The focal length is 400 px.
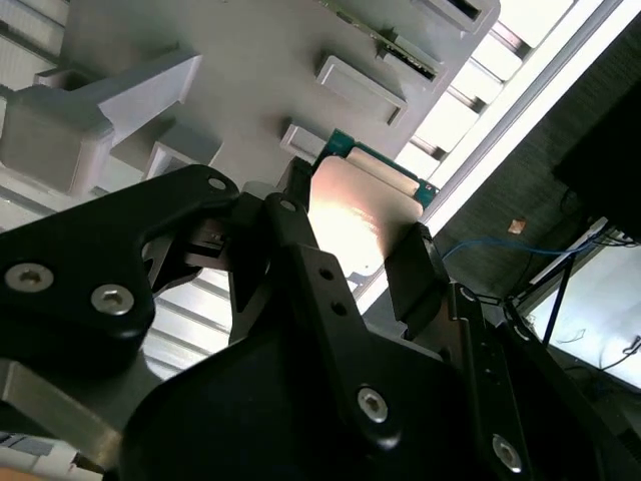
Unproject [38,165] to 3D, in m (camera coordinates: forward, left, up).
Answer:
(0.132, 0.095, 0.024)

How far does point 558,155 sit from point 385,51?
1.147 meters

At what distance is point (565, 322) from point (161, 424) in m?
1.522

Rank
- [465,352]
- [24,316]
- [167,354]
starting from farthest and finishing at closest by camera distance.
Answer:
1. [167,354]
2. [465,352]
3. [24,316]

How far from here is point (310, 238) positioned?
103 mm

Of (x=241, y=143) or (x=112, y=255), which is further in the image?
(x=241, y=143)

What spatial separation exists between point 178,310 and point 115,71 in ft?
0.677

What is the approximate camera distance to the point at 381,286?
341 mm

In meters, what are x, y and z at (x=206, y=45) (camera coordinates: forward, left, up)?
(0.238, 0.068, 0.117)

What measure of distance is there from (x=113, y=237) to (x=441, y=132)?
242mm

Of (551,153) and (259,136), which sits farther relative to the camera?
(551,153)

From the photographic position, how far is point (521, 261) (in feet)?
4.436

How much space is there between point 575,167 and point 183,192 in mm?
1270

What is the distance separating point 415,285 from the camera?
5.31 inches

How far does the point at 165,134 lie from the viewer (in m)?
0.241

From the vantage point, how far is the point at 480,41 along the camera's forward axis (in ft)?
0.768

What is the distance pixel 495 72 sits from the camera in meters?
0.251

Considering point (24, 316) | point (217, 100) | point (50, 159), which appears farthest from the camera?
point (217, 100)

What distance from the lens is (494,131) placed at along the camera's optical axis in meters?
0.271

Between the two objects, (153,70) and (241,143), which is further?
(241,143)

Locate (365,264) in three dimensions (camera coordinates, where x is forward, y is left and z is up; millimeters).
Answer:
(160, -18, -10)

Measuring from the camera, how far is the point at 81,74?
24.1 centimetres

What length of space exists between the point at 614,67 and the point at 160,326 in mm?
1240
